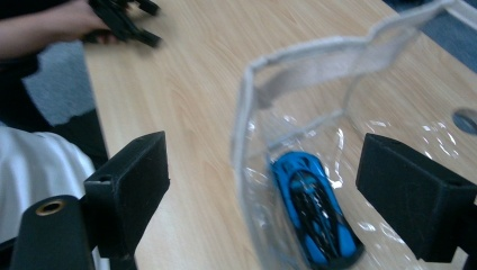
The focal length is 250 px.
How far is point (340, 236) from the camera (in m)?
0.276
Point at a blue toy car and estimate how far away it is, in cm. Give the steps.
Pixel: (314, 207)
Edges: (291, 222), (335, 199)
Span in the image = √((335 − 291)² + (222 − 199)²) = 50 px
True span ≈ 6.1 cm
Depth = focal length × true span / span in the image = 250 × 6.1 / 50 = 30.5 cm
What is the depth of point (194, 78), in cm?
43.4
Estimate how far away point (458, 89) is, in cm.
40.5
